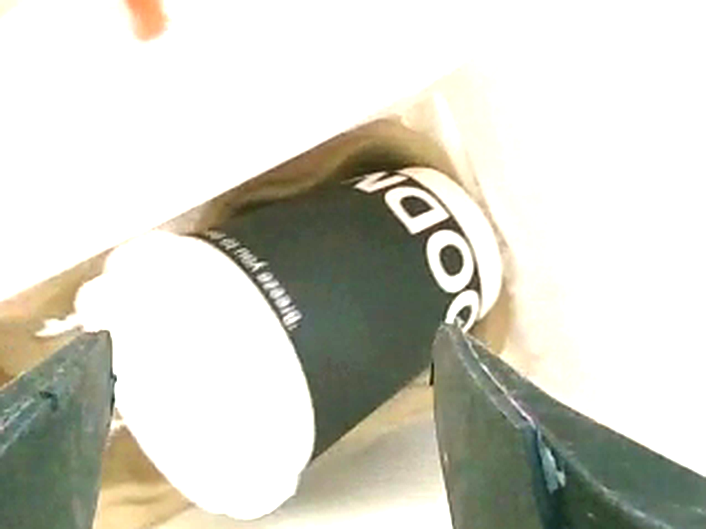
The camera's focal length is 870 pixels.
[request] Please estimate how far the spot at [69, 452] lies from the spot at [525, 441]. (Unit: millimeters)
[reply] 60
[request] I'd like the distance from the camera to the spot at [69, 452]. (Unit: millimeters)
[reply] 116
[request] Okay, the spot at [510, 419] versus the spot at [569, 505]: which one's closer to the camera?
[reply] spot at [569, 505]
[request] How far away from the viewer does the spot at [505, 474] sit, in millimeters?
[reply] 105
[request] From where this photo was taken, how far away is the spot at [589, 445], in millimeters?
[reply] 97
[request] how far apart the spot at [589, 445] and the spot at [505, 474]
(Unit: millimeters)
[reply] 12
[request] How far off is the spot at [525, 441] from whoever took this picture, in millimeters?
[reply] 98
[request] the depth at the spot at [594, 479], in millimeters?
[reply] 86
